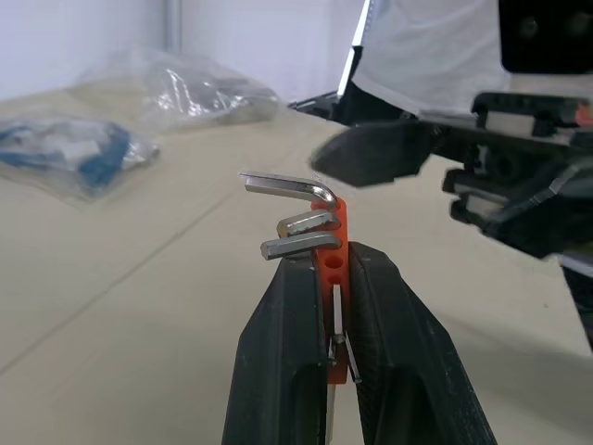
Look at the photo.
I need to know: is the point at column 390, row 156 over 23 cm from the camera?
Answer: No
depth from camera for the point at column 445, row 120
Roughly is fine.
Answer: 16 cm from the camera.
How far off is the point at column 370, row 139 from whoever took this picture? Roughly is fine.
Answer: Maybe 14 cm.
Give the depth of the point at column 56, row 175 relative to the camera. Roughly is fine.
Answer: The depth is 40 cm.
